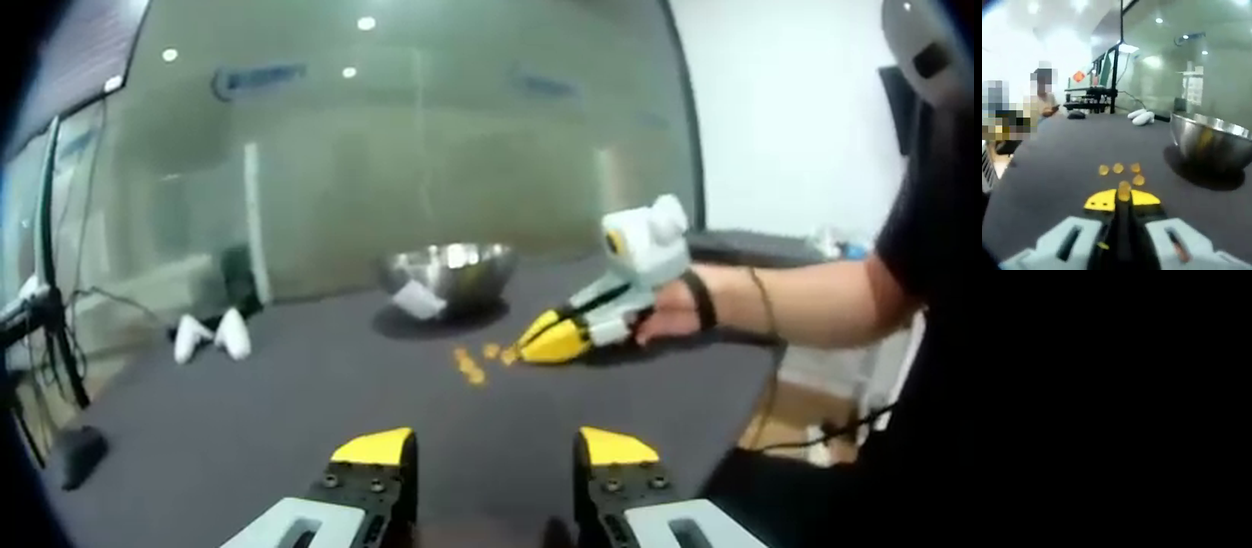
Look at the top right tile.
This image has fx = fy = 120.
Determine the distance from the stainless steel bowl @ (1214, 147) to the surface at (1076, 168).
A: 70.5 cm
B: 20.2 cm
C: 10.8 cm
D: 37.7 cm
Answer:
B
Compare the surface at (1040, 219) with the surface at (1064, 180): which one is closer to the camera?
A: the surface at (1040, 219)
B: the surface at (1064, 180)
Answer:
A
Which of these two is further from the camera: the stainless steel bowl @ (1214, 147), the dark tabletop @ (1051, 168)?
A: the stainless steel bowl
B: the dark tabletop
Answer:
B
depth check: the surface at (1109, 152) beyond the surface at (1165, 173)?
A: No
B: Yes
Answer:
B
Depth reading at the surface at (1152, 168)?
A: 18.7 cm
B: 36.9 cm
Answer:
A
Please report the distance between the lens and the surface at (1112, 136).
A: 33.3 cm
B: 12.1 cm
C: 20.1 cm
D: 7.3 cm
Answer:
A
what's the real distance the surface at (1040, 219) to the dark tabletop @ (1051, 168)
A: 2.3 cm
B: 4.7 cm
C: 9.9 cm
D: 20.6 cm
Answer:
C
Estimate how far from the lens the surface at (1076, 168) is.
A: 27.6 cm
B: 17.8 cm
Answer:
B
